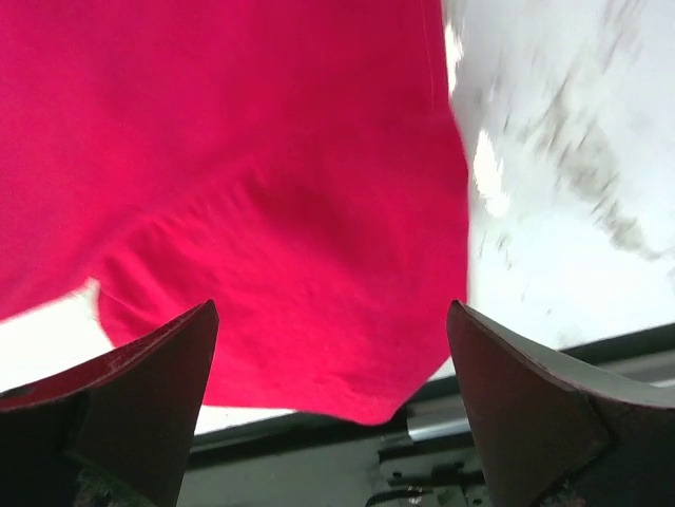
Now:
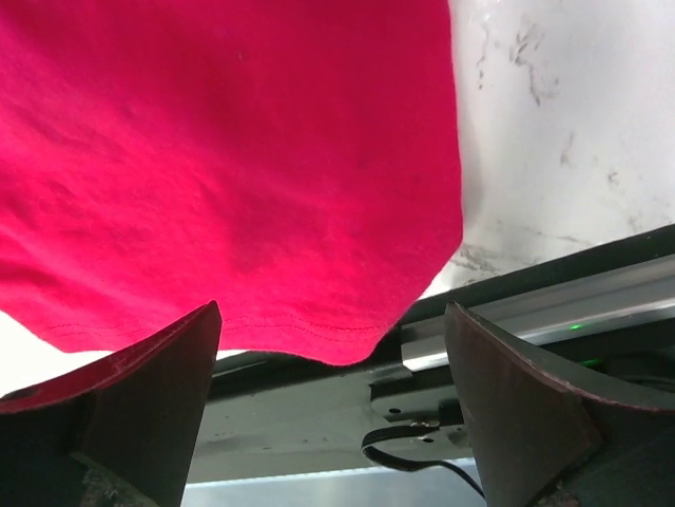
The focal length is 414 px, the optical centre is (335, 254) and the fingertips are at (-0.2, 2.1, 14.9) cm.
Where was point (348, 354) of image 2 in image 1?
[376, 415]
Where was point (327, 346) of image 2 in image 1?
[361, 409]
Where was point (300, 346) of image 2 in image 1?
[339, 409]
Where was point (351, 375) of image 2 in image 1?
[366, 441]
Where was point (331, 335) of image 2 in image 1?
[366, 399]
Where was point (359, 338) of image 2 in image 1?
[387, 402]
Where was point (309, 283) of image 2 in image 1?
[357, 360]
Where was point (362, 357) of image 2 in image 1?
[385, 419]
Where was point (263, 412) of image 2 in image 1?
[280, 475]
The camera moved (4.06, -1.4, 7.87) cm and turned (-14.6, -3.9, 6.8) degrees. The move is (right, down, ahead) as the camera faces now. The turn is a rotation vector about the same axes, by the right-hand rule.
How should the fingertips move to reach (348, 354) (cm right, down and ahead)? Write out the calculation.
Same point in image 1: (376, 415)
Lens distortion: small
With the camera's turn undone = (376, 415) rotated by (14.6, 3.9, -6.8) degrees = (413, 296)
Disparity in x = 413 - 348 = 65 px
Pixels from centre = 413 - 335 = 78 px
Depth = (focal length * move right - pixels from centre * move ahead) / disparity = (414 * 4.06 - 78 * 7.87) / 65 = (1680.84 - 613.86) / 65 = 1066.98 / 65 = 16.4 cm
Right of the camera = (x - centre x) * depth / focal length = (348 - 335) * 16.4 / 414 = 0.5 cm
Down from the camera = (y - centre y) * depth / focal length = (354 - 254) * 16.4 / 414 = 4.0 cm
From the fingertips = (right, down, depth) - fingertips = (0.5, 4.0, 16.4) - (-0.2, 2.1, 14.9) = (0.7, 1.9, 1.5) cm
Between the fingers? no
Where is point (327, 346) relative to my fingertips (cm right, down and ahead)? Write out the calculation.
Same point in image 1: (361, 409)
Lens distortion: small
With the camera's turn undone = (361, 409) rotated by (14.6, 3.9, -6.8) degrees = (398, 292)
Disparity in x = 398 - 327 = 71 px
Pixels from centre = 398 - 335 = 63 px
Depth = (focal length * move right - pixels from centre * move ahead) / disparity = (414 * 4.06 - 63 * 7.87) / 71 = (1680.84 - 495.81) / 71 = 1185.03 / 71 = 16.7 cm
Right of the camera = (x - centre x) * depth / focal length = (327 - 335) * 16.7 / 414 = -0.3 cm
Down from the camera = (y - centre y) * depth / focal length = (346 - 254) * 16.7 / 414 = 3.7 cm
From the fingertips = (right, down, depth) - fingertips = (-0.3, 3.7, 16.7) - (-0.2, 2.1, 14.9) = (-0.1, 1.6, 1.8) cm
Between the fingers? no
